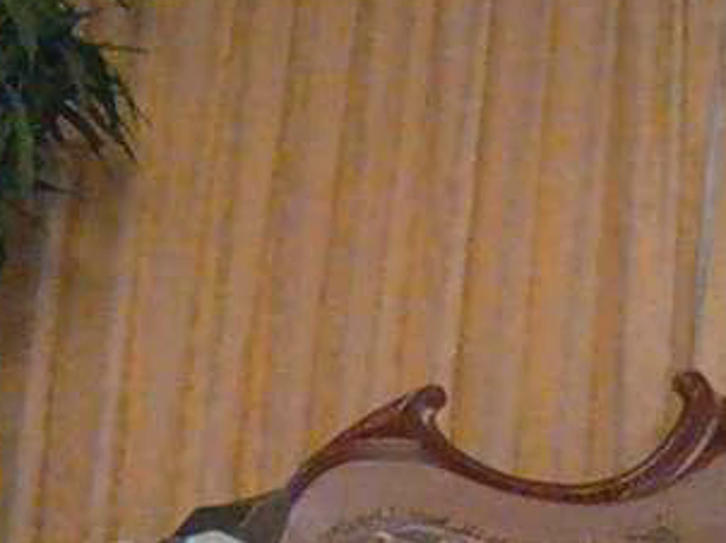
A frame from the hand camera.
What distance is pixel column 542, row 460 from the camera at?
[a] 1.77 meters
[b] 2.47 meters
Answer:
[b] 2.47 meters
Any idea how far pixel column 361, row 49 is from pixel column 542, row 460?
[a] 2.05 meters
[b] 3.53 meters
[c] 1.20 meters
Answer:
[c] 1.20 meters
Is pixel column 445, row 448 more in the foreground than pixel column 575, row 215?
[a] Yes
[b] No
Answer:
[a] Yes
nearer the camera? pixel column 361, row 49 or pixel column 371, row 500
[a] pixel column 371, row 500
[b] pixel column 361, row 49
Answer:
[a] pixel column 371, row 500
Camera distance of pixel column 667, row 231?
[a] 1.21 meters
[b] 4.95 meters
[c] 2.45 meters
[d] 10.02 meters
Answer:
[c] 2.45 meters
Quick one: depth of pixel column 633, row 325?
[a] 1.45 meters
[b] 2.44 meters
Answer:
[b] 2.44 meters
